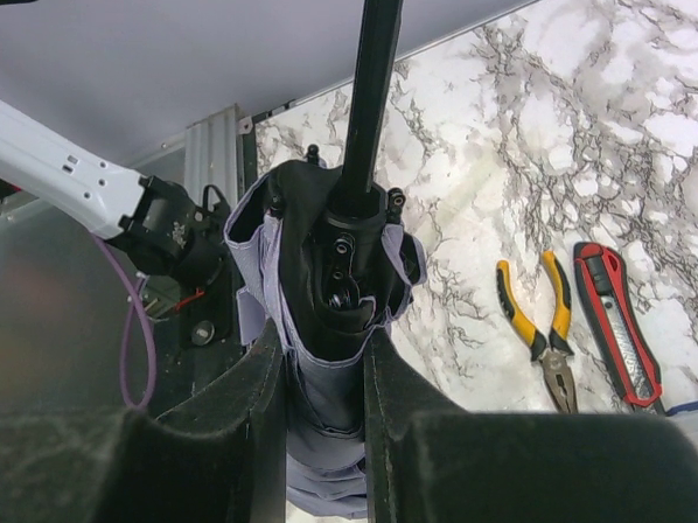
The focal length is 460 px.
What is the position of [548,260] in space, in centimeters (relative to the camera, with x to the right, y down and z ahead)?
(18.1, 0.0, 41.4)

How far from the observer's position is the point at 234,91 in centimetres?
70.8

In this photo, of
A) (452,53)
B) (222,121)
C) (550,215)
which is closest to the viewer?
(550,215)

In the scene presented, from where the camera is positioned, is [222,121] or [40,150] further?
[222,121]

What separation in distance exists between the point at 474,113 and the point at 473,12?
0.206 metres

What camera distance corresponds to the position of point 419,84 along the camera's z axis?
59.8 cm

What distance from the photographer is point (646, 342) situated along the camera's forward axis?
0.364 m

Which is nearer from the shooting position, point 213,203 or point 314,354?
point 314,354

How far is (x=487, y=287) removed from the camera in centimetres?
43.6

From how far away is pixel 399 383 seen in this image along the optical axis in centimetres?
9.0

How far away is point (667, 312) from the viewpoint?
369 mm

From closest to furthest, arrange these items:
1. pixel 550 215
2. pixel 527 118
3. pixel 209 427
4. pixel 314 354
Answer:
1. pixel 209 427
2. pixel 314 354
3. pixel 550 215
4. pixel 527 118

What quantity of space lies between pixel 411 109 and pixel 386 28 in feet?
1.719

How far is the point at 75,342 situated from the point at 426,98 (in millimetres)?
564

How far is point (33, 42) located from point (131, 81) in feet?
0.393

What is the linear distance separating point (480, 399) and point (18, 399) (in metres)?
0.594

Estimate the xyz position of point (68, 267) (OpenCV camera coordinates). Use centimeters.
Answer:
(-42.7, 1.0, 69.3)

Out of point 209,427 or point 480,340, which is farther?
point 480,340

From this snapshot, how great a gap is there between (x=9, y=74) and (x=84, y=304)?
330 mm

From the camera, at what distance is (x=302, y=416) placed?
11.9cm

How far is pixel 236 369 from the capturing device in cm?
9.9

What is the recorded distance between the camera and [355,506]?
0.153 metres

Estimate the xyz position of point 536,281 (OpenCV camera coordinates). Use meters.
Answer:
(0.173, 0.019, 0.421)
